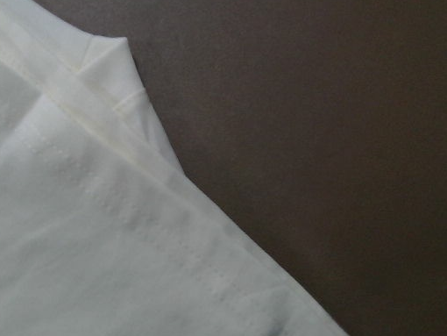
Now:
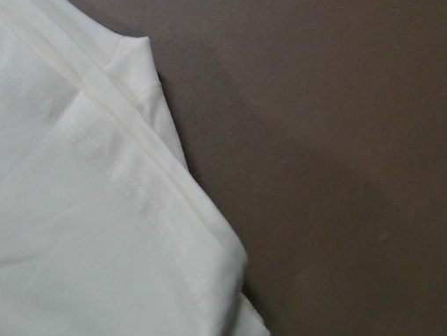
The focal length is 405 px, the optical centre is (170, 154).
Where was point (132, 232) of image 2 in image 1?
[144, 290]
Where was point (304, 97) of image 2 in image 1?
[346, 122]
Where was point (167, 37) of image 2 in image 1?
[182, 53]
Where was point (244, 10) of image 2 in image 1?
[272, 23]
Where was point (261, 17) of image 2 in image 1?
[291, 30]
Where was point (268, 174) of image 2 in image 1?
[308, 213]
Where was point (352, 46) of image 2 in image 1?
[398, 63]
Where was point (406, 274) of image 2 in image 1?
out of view
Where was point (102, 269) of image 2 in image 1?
out of view
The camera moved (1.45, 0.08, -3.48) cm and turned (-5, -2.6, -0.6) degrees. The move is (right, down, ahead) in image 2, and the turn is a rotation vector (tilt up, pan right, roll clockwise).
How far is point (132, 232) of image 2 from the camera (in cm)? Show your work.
Match in image 1: (144, 290)
Lens distortion: small
Corrected for the turn = (144, 290) rotated by (5, 2.6, 0.6) degrees = (162, 251)
Disparity in x = 162 - 132 = 30 px
Pixels from centre = 162 - 170 = -8 px
Depth = (focal length · move right - pixels from centre · move ahead) / disparity = (405 · 1.45 - (-8) · (-3.48)) / 30 = (587.25 - 27.84) / 30 = 559.41 / 30 = 18.6 cm
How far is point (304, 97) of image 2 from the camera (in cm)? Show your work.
Match in image 1: (346, 122)
Lens distortion: small
Corrected for the turn = (346, 122) rotated by (5, 2.6, 0.6) degrees = (371, 87)
Disparity in x = 371 - 304 = 67 px
Pixels from centre = 371 - 170 = 201 px
Depth = (focal length · move right - pixels from centre · move ahead) / disparity = (405 · 1.45 - 201 · (-3.48)) / 67 = (587.25 - (-699.48)) / 67 = 1286.73 / 67 = 19.2 cm
